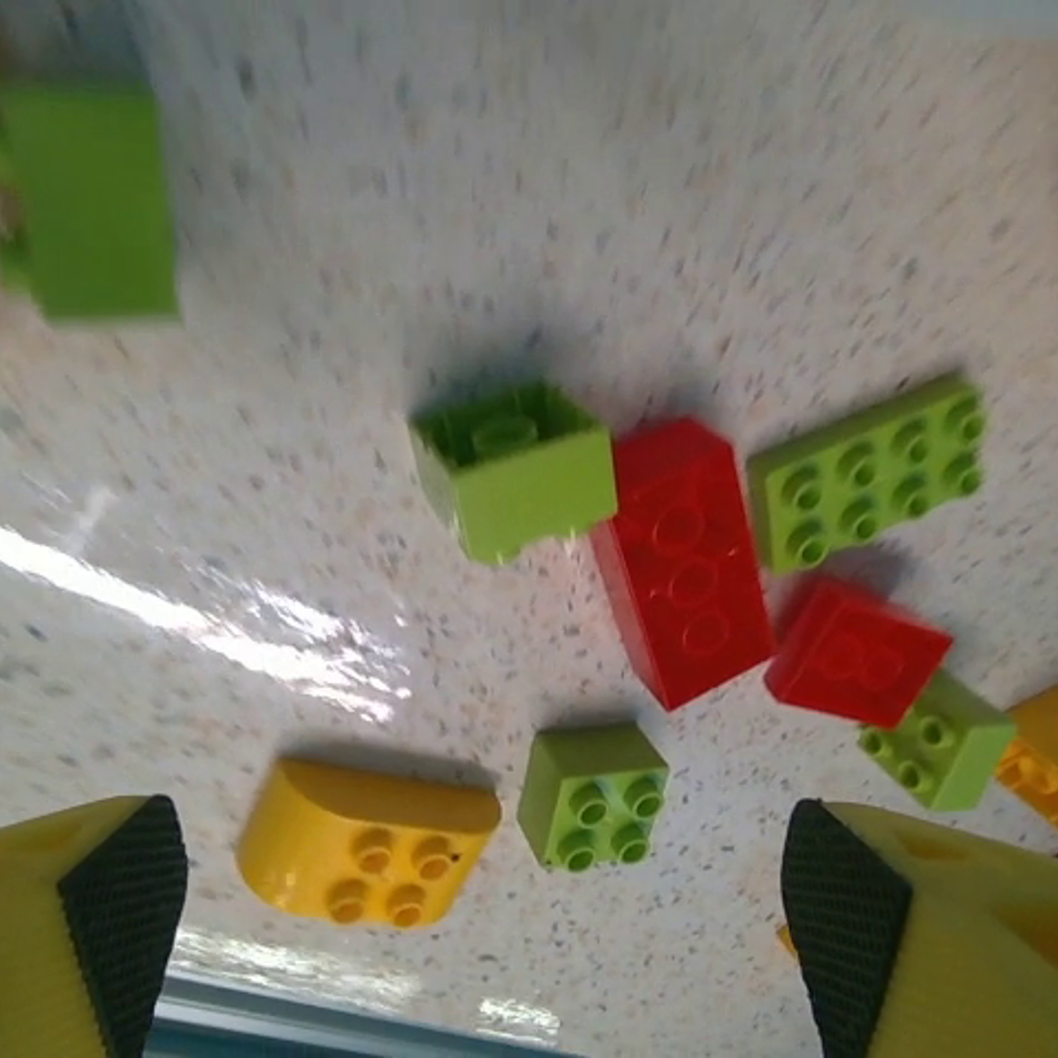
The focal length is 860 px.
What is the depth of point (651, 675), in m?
0.208
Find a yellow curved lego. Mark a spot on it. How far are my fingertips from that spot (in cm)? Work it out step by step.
Where the fingertips would meet: pixel (483, 843), depth ≈ 9.3 cm
Yellow curved lego: pixel (366, 838), depth ≈ 20.2 cm
Forward = object depth − fingertip depth = 20.2 − 9.3 = 10.9 cm
Right of the fingertips ≈ -2.6 cm
Down from the fingertips ≈ 3.9 cm
Straight-line distance = √(forward² + right² + down²) = √(10.9² + (-2.6)² + 3.9²) = 11.9 cm
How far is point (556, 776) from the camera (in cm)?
21.8
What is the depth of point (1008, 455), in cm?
24.2
